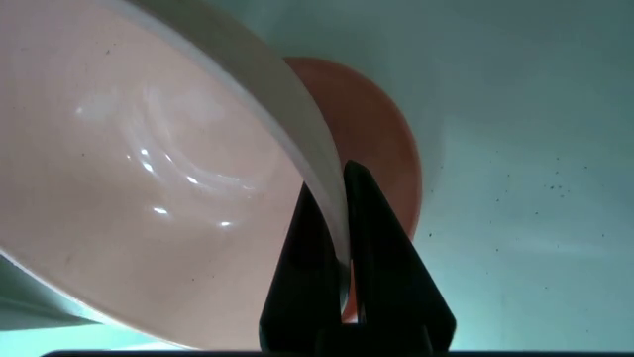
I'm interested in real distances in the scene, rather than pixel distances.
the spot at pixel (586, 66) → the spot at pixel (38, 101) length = 23.6 centimetres
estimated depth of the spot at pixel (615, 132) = 13.8 centimetres
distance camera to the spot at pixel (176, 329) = 15.0 centimetres
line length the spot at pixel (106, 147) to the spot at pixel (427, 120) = 15.3 centimetres
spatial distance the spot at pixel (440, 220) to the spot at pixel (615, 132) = 8.2 centimetres
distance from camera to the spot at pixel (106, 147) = 14.6 centimetres
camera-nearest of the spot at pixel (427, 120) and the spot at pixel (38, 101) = The spot at pixel (38, 101)
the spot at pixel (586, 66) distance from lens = 14.7 centimetres
